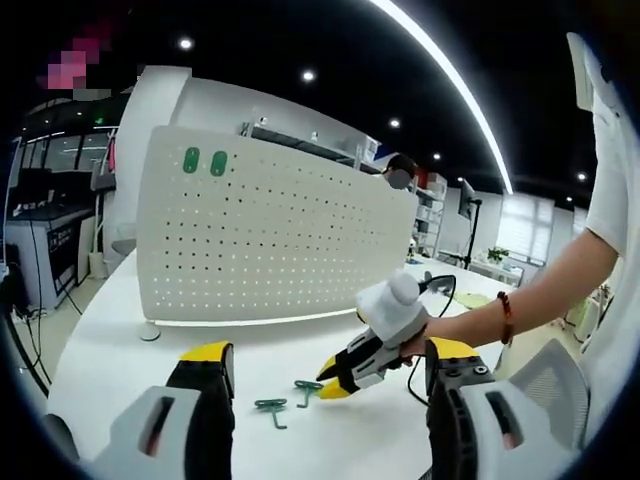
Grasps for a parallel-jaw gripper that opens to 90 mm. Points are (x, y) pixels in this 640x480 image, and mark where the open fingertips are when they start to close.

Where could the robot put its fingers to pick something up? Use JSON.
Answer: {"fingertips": [[268, 394], [273, 418]]}

